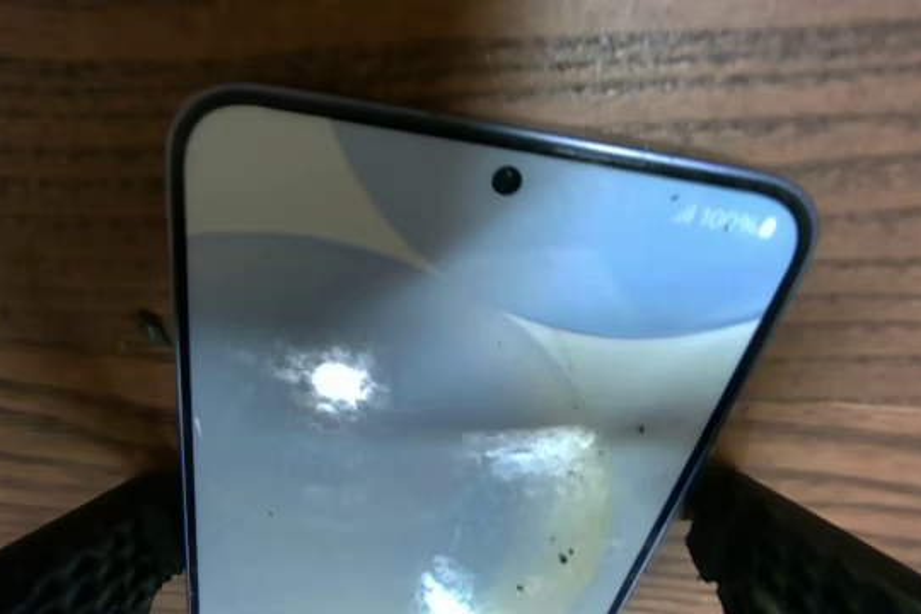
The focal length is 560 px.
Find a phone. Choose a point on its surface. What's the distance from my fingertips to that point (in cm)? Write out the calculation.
Where the fingertips would meet: pixel (416, 504), depth ≈ 9.5 cm
Phone: pixel (483, 295), depth ≈ 7.2 cm
Forward = object depth - fingertip depth = 7.2 - 9.5 = -2.3 cm
Right of the fingertips ≈ 0.9 cm
Down from the fingertips ≈ -3.5 cm
Straight-line distance = sqrt(forward^2 + right^2 + down^2) = sqrt((-2.3)^2 + 0.9^2 + (-3.5)^2) = 4.3 cm
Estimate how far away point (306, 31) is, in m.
0.062
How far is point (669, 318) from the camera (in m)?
0.075
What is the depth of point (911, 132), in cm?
6.7
